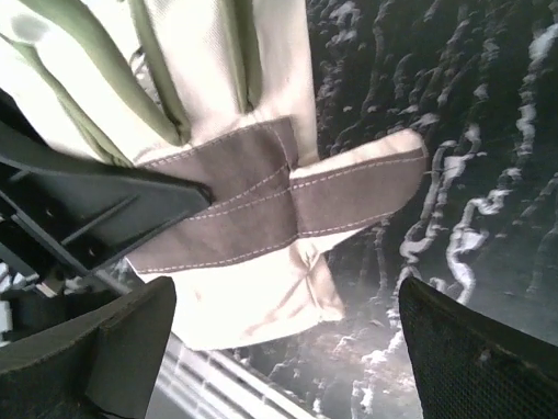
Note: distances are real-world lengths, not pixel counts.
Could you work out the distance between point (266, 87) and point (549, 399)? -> approx 16.7 cm
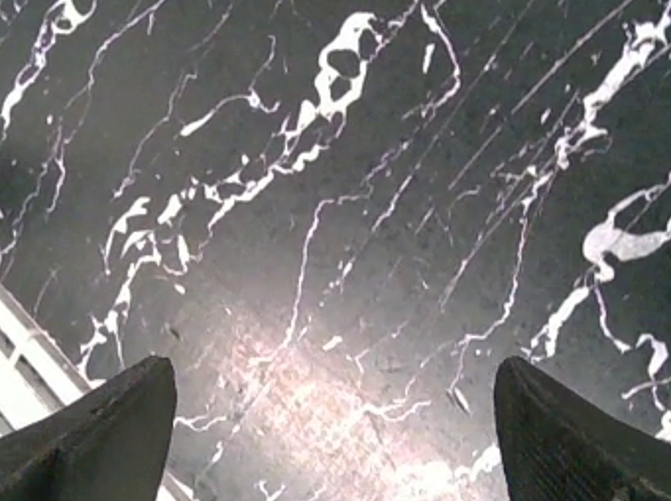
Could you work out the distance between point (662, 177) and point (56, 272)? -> approx 27.0 cm
